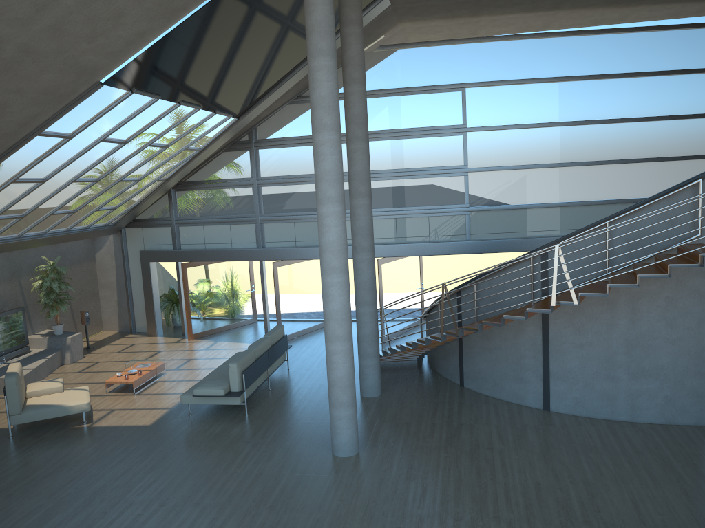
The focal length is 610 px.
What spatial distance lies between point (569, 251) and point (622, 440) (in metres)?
2.74

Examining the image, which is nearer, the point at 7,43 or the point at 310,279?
the point at 7,43

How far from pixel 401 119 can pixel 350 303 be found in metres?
6.87

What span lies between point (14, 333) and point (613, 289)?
11968mm

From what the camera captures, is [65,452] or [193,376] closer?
[65,452]

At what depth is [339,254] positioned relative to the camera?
801 cm

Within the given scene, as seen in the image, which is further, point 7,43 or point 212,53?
point 212,53

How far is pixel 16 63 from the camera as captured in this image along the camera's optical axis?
6.78 m

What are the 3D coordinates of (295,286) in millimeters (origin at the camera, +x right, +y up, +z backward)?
(-1399, -551, -15042)

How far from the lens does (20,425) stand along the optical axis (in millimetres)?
10227

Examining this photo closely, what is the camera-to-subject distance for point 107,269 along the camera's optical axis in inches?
659

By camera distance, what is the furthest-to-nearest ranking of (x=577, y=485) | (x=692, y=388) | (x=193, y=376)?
(x=193, y=376)
(x=692, y=388)
(x=577, y=485)

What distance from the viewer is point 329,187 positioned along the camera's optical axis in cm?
787

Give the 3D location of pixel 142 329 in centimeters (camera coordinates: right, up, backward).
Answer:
(-571, -179, -1658)

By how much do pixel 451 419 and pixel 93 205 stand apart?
8831 mm

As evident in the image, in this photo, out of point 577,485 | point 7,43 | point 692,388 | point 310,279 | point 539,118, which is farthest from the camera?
point 310,279

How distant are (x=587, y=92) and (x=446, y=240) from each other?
4460mm

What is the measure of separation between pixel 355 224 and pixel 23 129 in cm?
507

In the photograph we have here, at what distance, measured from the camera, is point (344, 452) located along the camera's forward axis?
8339 millimetres

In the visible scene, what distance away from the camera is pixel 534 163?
44.8 ft

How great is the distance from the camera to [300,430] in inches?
368

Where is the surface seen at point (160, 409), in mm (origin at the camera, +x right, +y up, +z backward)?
(-3343, -2530, -10608)

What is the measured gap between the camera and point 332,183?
7869mm
